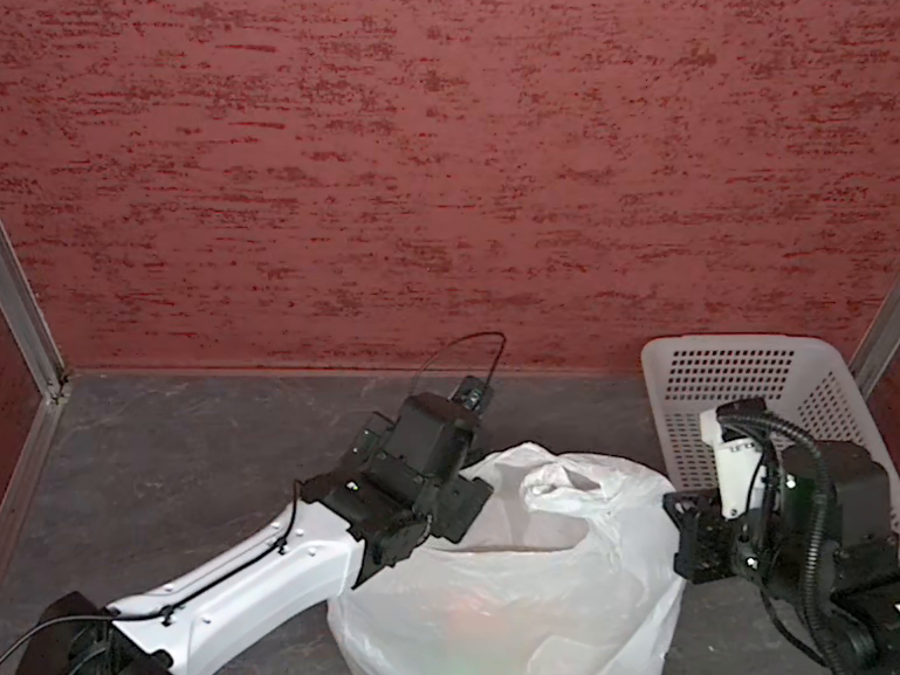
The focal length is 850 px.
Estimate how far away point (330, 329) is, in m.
1.214
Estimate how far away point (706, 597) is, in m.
1.016
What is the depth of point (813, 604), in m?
0.559
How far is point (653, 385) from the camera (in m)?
1.097
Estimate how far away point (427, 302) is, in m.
1.172
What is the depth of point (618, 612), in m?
0.835
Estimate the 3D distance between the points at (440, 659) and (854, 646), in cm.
42.5
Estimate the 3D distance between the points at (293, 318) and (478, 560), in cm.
49.0
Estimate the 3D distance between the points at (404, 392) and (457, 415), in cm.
55.2
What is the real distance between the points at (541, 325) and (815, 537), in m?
0.687
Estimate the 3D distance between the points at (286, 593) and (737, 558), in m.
0.353
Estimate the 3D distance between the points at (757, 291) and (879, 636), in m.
0.741
